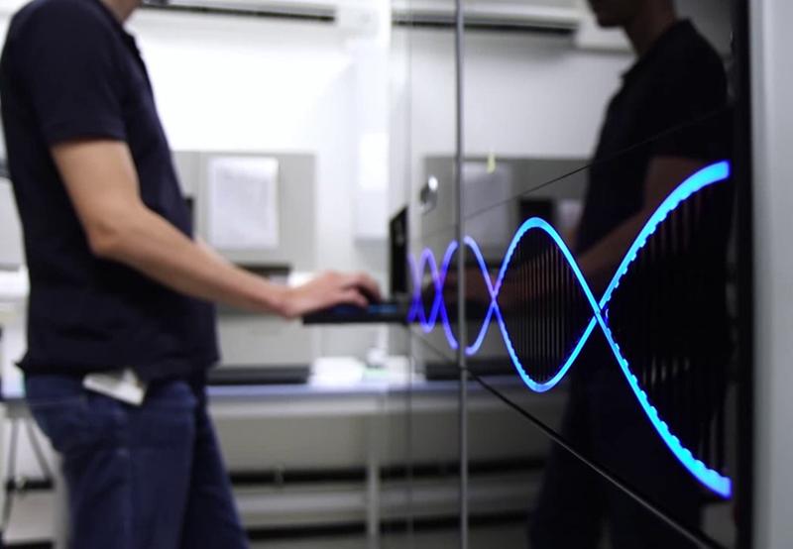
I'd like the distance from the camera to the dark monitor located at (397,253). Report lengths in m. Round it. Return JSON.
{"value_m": 1.9}

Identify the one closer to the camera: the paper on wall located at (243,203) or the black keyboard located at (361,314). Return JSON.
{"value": "black keyboard"}

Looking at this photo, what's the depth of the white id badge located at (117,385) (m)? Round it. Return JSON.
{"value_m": 1.4}

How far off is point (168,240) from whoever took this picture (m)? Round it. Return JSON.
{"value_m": 1.4}

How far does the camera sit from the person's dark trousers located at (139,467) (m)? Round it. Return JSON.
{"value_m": 1.4}

